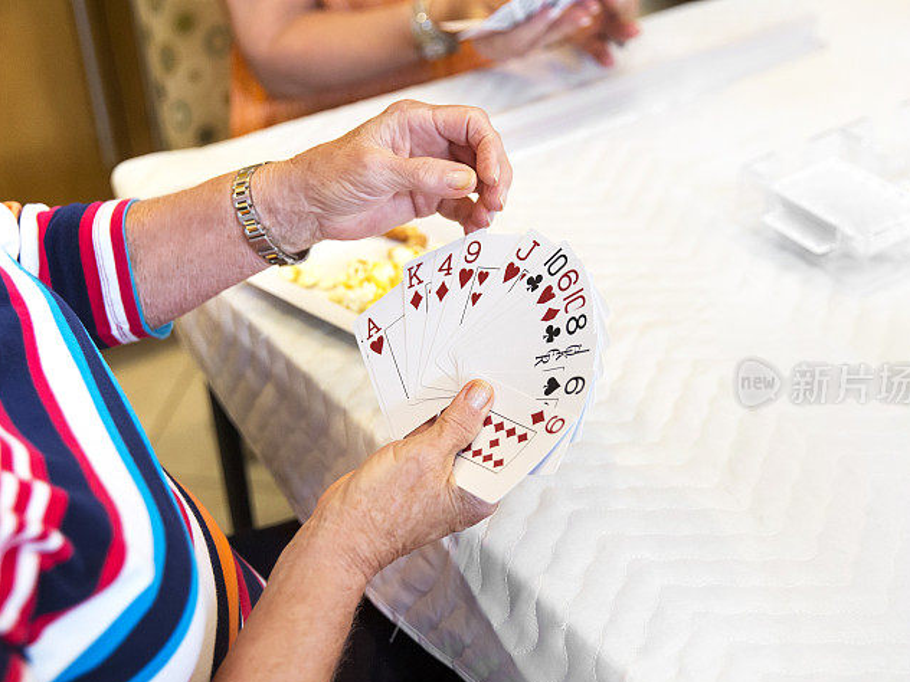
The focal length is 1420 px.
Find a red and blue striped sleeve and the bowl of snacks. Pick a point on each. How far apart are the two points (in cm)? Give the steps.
Red and blue striped sleeve: pixel (87, 266), depth ~ 91.6 cm
Bowl of snacks: pixel (347, 274), depth ~ 98.0 cm
Offset in the image plane ~ 16.3 cm
Depth offset = 98.0 - 91.6 = 6.4 cm
Distance = sqrt(offset in the image plane**2 + depth offset**2) = sqrt(16.3**2 + 6.4**2) = 17.5 cm
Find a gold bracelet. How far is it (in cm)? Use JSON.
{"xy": [255, 223], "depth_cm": 92.4}
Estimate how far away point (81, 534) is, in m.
0.677
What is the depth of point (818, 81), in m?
1.194
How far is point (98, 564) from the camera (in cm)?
68.2
